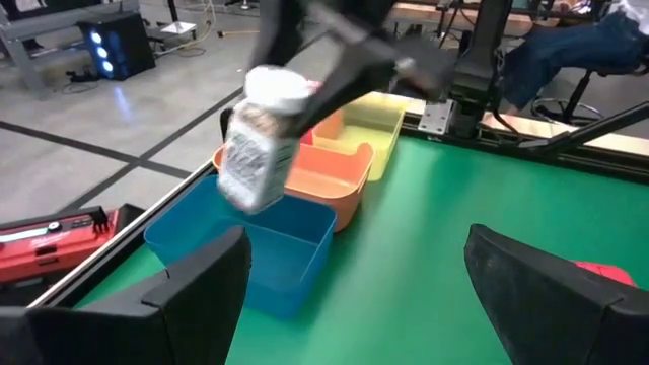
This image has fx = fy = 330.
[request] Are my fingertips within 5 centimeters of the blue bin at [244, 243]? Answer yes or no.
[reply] Yes.
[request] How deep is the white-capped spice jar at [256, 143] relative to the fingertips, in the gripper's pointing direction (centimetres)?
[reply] 13.3
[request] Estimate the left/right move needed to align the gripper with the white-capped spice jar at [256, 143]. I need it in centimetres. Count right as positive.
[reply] -6.2
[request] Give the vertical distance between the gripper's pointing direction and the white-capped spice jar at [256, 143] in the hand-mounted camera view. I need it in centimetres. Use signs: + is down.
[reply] -0.3
